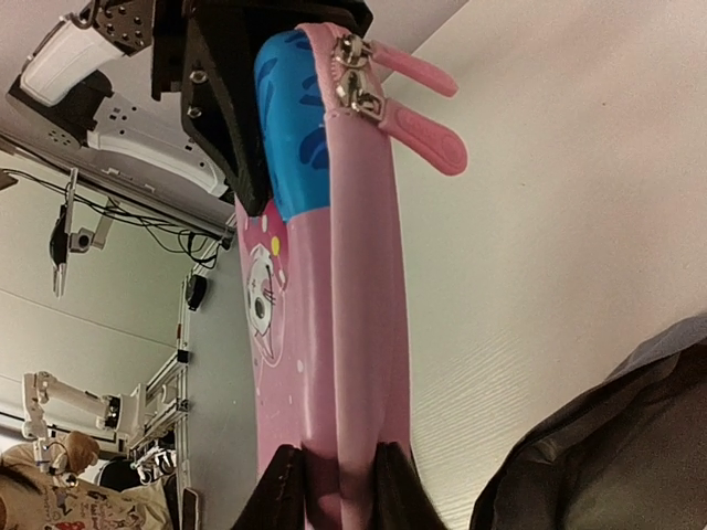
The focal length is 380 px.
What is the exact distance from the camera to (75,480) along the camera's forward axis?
590mm

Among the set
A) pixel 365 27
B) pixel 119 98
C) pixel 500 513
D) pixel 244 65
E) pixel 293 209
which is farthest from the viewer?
pixel 119 98

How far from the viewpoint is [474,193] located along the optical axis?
14.70 inches

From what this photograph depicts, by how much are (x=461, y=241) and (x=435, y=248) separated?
0.103ft

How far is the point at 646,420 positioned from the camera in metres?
0.17

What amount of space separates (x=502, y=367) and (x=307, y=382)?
0.832 ft

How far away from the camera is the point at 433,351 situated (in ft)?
1.14

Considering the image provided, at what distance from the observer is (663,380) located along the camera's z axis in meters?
0.17

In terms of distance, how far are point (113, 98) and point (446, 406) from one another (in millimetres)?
503

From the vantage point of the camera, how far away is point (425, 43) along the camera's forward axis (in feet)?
1.75

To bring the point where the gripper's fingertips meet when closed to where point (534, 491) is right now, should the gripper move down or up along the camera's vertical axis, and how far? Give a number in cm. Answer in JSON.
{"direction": "down", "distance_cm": 9.0}

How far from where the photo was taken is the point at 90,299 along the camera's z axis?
1501mm

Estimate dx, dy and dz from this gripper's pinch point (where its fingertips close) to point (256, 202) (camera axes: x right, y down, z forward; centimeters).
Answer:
(-3.4, -7.4, 3.8)

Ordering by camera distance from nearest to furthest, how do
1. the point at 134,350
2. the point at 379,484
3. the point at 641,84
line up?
the point at 379,484, the point at 641,84, the point at 134,350

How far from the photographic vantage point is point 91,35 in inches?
7.99

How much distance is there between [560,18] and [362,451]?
1.646ft

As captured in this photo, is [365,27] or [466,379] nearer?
[365,27]

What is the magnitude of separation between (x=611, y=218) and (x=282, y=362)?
27.8 centimetres

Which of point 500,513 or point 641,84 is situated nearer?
point 500,513

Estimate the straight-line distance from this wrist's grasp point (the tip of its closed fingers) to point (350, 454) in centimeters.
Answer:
1.6

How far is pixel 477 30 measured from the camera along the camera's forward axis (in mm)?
449

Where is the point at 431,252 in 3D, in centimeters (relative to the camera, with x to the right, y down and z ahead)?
(9.0, -1.4, 39.3)

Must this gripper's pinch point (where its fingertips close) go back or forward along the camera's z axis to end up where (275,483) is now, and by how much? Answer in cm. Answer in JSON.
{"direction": "back", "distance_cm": 2.3}

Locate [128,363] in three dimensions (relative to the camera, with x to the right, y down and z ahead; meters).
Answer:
(-1.066, 0.482, 1.625)

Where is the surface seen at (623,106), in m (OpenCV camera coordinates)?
(0.255, -0.146, 0.264)

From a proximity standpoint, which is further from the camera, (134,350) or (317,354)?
(134,350)

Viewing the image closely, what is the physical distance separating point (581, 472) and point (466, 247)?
0.23 meters
